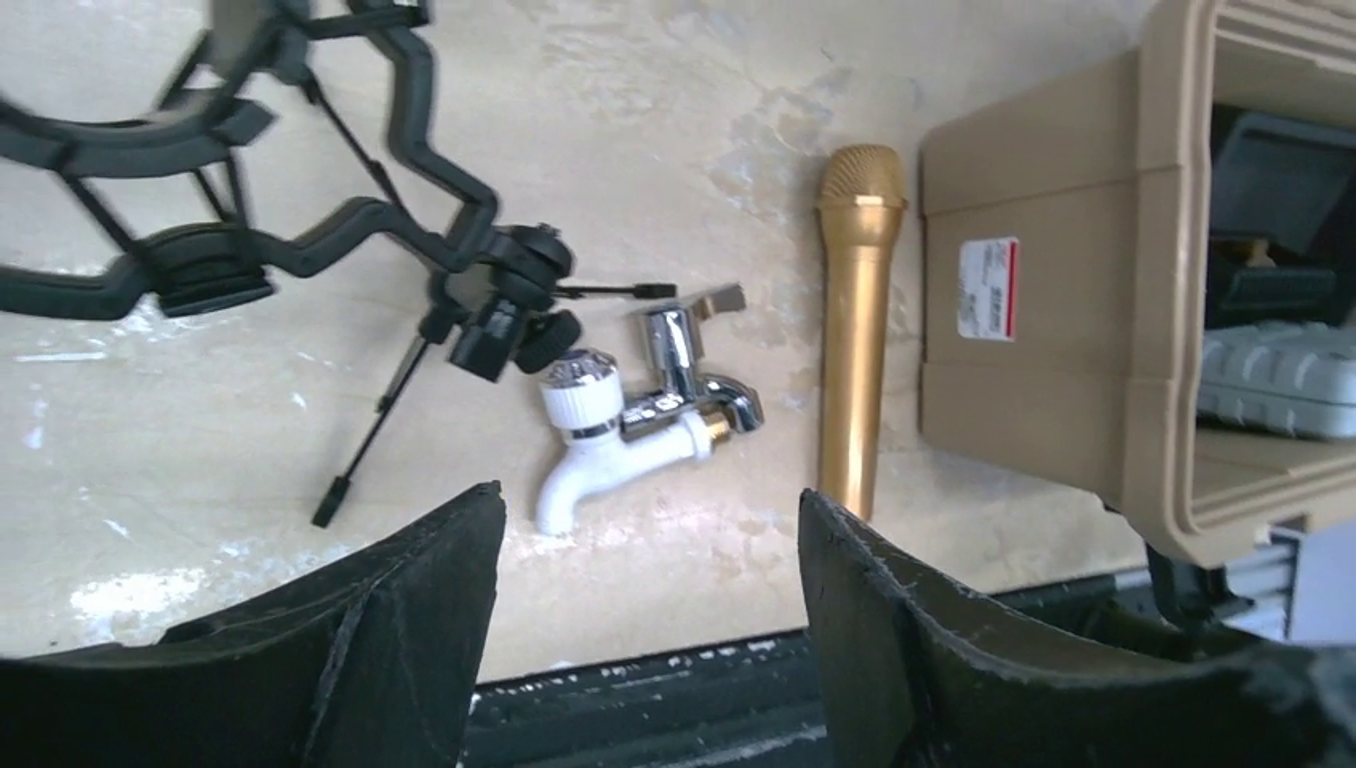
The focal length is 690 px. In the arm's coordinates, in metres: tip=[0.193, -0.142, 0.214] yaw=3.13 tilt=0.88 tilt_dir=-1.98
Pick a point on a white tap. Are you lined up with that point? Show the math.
White tap: at (605, 463)
Spot straight below the gripper: (489, 417)
Offset right in the image ≈ 0.052 m
Offset up in the image ≈ -0.022 m
Image right, in the arm's axes = (cos(yaw), sin(yaw)) = (cos(3.13), sin(3.13)) = (-1.000, 0.012)
Image up, in the arm's axes = (-sin(yaw), cos(yaw)) = (-0.012, -1.000)
Move = offset right × image right + offset up × image up = 0.052 × (-1.000, 0.012) + (-0.022) × (-0.012, -1.000) = (-0.052, 0.023) m
Target = tip + move = (0.193, -0.142) + (-0.052, 0.023) = (0.141, -0.119) m
Length of the move = √((-0.052)² + 0.023²) = 0.057 m
Lined up (within 0.02 m)? 0.057 ≥ 0.02, so no
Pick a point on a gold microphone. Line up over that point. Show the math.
Gold microphone: at (864, 204)
Spot straight below the gripper: (489, 417)
Offset right in the image ≈ 0.189 m
Offset up in the image ≈ 0.111 m
Image right, in the arm's axes = (cos(yaw), sin(yaw)) = (cos(3.13), sin(3.13)) = (-1.000, 0.012)
Image up, in the arm's axes = (-sin(yaw), cos(yaw)) = (-0.012, -1.000)
Move = offset right × image right + offset up × image up = 0.189 × (-1.000, 0.012) + 0.111 × (-0.012, -1.000) = (-0.190, -0.109) m
Target = tip + move = (0.193, -0.142) + (-0.190, -0.109) = (0.003, -0.251) m
Length of the move = √((-0.190)² + (-0.109)²) = 0.219 m
Lined up before the move (within 0.02 m)? 0.219 ≥ 0.02, so no
